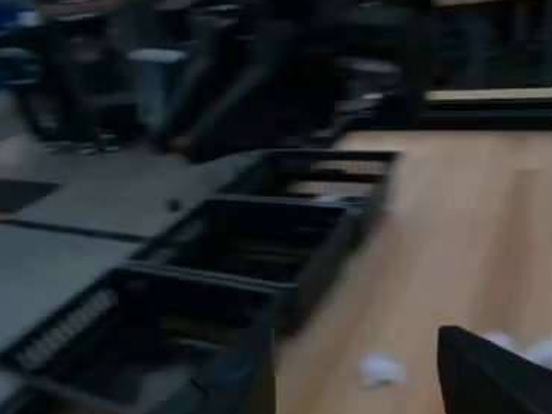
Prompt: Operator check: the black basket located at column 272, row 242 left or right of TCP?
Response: left

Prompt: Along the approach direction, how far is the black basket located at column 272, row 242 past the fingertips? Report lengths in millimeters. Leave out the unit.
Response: 324

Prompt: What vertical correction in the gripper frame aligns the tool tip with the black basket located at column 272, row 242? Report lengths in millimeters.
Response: down 74

